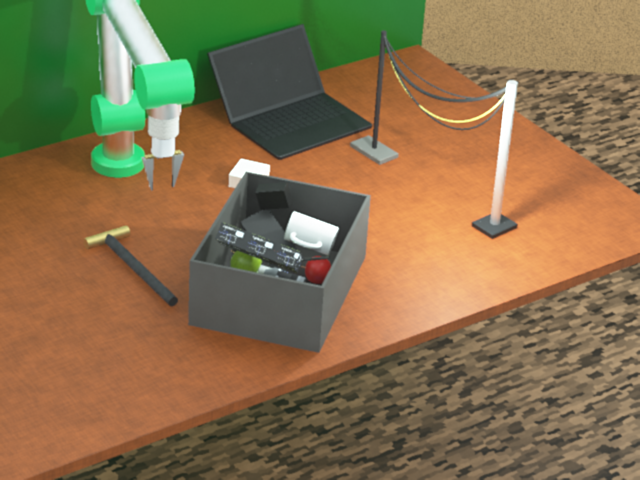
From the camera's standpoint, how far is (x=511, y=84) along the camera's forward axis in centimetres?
435.0

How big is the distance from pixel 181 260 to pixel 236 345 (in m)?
0.350

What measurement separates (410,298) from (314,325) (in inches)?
12.57

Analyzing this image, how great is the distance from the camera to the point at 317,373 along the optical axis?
405.5 centimetres

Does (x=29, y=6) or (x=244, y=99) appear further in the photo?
(x=244, y=99)

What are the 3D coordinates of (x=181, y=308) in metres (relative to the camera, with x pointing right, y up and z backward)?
(-0.308, -0.152, -4.218)

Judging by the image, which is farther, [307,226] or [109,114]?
[109,114]

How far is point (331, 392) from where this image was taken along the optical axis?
550.7cm

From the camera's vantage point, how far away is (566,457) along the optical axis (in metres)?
5.317

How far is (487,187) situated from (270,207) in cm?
65.6

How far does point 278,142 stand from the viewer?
483.4 cm

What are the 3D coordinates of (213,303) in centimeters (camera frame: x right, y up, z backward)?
(-23.1, -13.8, -411.7)

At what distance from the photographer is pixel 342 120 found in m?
4.949

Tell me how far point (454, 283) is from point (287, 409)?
1.203 metres

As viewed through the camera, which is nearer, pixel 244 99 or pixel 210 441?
pixel 244 99

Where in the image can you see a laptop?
(280, 95)

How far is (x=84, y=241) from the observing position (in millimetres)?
4395

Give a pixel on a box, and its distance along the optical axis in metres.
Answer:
(259, 247), 4.088 metres

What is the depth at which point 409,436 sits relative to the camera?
210.89 inches
